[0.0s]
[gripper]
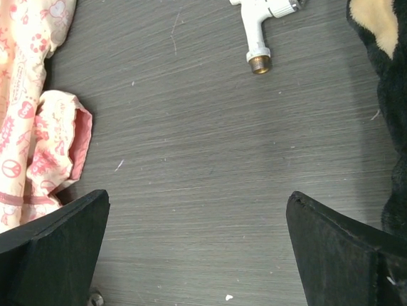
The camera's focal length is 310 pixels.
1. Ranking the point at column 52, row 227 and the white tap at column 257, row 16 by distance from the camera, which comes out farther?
the white tap at column 257, row 16
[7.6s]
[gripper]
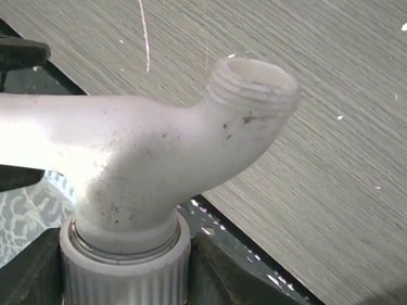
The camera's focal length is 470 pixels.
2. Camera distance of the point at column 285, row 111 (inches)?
approx. 4.0 inches
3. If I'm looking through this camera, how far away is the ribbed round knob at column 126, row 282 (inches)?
approx. 4.5 inches
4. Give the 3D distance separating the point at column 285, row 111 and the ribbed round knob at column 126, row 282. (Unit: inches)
approx. 2.2 inches
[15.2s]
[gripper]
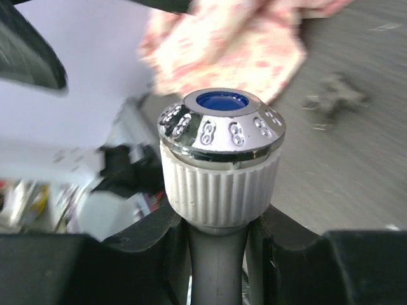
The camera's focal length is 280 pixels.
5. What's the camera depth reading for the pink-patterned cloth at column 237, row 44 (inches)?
approx. 19.3 inches
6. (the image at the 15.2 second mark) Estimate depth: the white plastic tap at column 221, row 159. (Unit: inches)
approx. 3.0 inches
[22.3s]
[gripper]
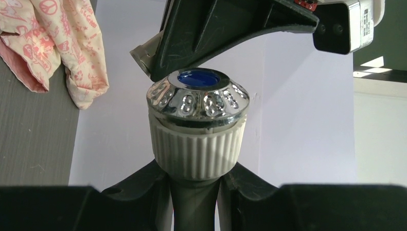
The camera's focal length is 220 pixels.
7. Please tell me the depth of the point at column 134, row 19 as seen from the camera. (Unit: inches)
approx. 29.7 inches
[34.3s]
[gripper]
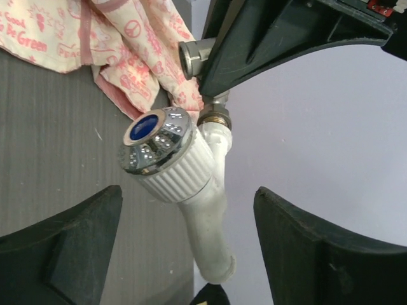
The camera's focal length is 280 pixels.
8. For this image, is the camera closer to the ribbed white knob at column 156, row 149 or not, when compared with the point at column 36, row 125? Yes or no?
yes
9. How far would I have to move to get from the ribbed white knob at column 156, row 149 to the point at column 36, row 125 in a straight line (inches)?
approx. 12.4 inches
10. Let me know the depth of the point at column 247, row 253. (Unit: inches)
approx. 26.4 inches
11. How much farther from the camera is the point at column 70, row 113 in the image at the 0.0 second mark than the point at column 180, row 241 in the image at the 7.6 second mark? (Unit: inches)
13.5 inches
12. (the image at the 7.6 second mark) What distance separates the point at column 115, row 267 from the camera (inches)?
approx. 4.5 inches
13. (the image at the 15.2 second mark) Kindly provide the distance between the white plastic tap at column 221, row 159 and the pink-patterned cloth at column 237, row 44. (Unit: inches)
approx. 18.2 inches
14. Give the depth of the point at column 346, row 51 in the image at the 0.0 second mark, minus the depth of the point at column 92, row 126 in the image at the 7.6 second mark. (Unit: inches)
8.6 inches
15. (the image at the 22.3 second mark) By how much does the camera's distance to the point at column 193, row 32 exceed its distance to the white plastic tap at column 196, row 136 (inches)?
approx. 2.9 inches
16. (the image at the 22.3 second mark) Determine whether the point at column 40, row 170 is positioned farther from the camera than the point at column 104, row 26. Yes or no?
no
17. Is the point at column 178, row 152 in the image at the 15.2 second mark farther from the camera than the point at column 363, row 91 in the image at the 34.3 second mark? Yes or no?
no
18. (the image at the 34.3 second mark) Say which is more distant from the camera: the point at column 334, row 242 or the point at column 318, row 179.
the point at column 318, row 179
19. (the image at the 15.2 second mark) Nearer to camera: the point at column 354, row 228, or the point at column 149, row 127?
the point at column 354, row 228
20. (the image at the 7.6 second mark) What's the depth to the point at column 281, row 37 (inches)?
approx. 11.5 inches
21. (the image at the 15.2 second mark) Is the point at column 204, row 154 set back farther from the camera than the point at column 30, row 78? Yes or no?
no
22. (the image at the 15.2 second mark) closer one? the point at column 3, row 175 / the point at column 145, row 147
the point at column 3, row 175
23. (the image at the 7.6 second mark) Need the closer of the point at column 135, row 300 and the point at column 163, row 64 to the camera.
the point at column 135, row 300
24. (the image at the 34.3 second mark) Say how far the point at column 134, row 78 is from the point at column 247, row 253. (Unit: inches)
approx. 18.8 inches
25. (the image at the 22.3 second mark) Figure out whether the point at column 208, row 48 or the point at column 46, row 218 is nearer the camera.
the point at column 46, row 218
